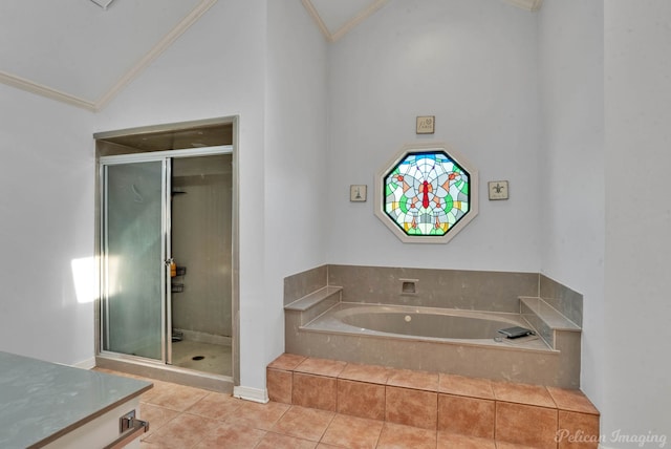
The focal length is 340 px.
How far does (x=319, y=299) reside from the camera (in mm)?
2896

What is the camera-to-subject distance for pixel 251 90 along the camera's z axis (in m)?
2.38

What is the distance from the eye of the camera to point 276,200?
8.21 ft

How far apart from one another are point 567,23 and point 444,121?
1085mm

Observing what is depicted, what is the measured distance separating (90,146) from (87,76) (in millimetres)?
568

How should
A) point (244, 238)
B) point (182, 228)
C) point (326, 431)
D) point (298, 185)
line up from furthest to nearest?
point (182, 228) > point (298, 185) > point (244, 238) > point (326, 431)

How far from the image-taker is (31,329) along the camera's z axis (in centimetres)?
244

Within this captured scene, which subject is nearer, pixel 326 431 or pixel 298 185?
pixel 326 431

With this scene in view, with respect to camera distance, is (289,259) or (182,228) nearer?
(289,259)

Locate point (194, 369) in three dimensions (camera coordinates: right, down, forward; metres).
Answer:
(-1.14, 1.18, 2.77)

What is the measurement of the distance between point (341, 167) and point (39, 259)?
253 centimetres

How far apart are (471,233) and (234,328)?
84.2 inches

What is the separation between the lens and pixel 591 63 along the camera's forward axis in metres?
1.92

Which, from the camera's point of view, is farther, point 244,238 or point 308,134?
point 308,134

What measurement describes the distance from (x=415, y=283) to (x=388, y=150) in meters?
1.28

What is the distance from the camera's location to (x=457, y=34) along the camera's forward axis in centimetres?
309

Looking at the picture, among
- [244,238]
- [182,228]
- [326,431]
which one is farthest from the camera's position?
[182,228]

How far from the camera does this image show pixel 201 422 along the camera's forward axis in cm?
213

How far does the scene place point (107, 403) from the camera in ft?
2.82

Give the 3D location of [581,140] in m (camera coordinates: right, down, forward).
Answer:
(1.48, -0.51, 2.05)

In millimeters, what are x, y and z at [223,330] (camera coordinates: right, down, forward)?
(-1185, 1129, 3631)

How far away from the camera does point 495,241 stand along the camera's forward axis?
9.84 feet

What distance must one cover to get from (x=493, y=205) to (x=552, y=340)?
49.5 inches
